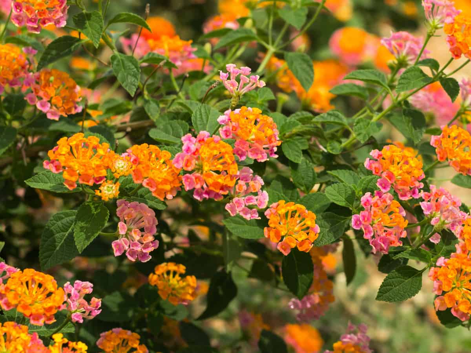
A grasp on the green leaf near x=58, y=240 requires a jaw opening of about 22 millimeters.
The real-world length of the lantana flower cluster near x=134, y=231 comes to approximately 34 millimeters.
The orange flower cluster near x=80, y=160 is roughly 36 millimeters across.
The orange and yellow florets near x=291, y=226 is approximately 32 millimeters in width.
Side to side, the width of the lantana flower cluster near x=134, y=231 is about 22 millimeters.
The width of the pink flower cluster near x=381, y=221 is 31 millimeters.
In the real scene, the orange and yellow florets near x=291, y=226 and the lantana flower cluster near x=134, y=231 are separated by 90 millimeters, point to point.
